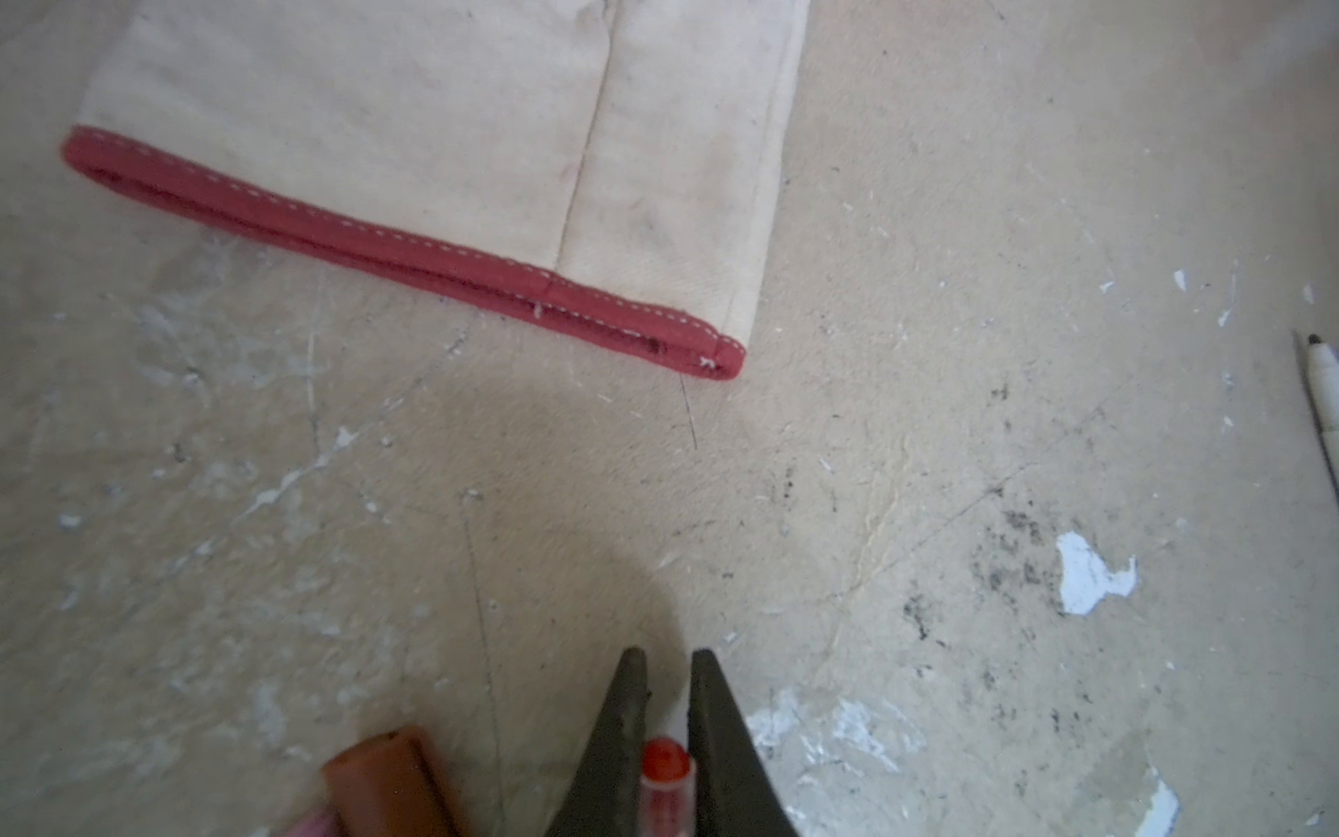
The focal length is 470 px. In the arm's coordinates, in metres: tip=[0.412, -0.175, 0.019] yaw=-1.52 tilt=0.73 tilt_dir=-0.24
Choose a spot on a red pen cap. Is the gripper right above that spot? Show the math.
Red pen cap: at (667, 767)
Going straight down, the gripper lands at: (661, 672)
Offset right in the image ~ -0.003 m
Offset up in the image ~ -0.010 m
Image right, in the arm's axes = (cos(yaw), sin(yaw)) = (cos(-1.52), sin(-1.52)) = (0.051, -0.999)
Image up, in the arm's axes = (-sin(yaw), cos(yaw)) = (0.999, 0.051)
Move = offset right * image right + offset up * image up = -0.003 * (0.051, -0.999) + (-0.010) * (0.999, 0.051) = (-0.010, 0.002) m
Goal = tip + move = (0.412, -0.175) + (-0.010, 0.002) = (0.402, -0.173) m
Length of the move = sqrt((-0.010)**2 + 0.002**2) = 0.010 m
Lined up (within 0.02 m)? 0.010 < 0.02, so yes
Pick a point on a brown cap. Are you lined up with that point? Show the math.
Brown cap: at (392, 783)
Going straight down, the gripper lands at: (661, 672)
Offset right in the image ~ -0.048 m
Offset up in the image ~ -0.011 m
Image right, in the arm's axes = (cos(yaw), sin(yaw)) = (cos(-1.52), sin(-1.52)) = (0.051, -0.999)
Image up, in the arm's axes = (-sin(yaw), cos(yaw)) = (0.999, 0.051)
Move = offset right * image right + offset up * image up = -0.048 * (0.051, -0.999) + (-0.011) * (0.999, 0.051) = (-0.013, 0.047) m
Goal = tip + move = (0.412, -0.175) + (-0.013, 0.047) = (0.399, -0.128) m
Length of the move = sqrt((-0.013)**2 + 0.047**2) = 0.049 m
Lined up (within 0.02 m)? 0.049 >= 0.02, so no
